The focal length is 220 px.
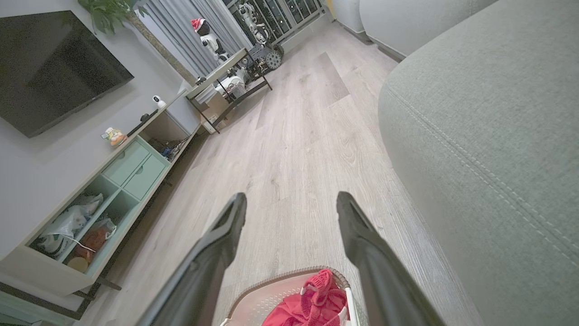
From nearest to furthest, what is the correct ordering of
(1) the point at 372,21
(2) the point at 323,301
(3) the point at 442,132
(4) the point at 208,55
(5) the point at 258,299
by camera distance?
(3) the point at 442,132
(2) the point at 323,301
(5) the point at 258,299
(1) the point at 372,21
(4) the point at 208,55

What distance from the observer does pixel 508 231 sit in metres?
0.19

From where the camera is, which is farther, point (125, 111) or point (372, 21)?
point (125, 111)

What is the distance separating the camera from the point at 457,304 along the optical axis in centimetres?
41.9

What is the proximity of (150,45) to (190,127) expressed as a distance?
1.50 meters

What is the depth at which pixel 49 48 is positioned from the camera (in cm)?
176.7

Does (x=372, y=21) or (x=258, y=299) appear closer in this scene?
(x=258, y=299)

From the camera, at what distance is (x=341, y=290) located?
0.41m

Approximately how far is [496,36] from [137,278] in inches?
65.55

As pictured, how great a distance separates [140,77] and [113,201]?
64.48 inches

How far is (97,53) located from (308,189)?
101.63 inches

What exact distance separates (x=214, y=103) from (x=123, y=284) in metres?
1.75

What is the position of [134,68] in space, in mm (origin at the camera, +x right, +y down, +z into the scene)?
(-1739, -1069, 2509)

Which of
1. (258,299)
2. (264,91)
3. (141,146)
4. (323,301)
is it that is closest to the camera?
(323,301)

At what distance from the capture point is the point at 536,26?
0.885 feet

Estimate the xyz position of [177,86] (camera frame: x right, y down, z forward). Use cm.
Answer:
(-147.2, -100.7, 297.1)

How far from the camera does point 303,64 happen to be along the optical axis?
2383 mm

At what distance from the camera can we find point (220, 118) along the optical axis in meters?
2.37

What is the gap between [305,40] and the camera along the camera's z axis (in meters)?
3.40

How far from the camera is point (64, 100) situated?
5.528 feet

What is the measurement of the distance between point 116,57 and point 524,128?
318.5cm

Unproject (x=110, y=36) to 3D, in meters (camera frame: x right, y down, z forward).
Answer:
(-1.973, -1.400, 2.430)

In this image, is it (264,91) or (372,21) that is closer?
(372,21)
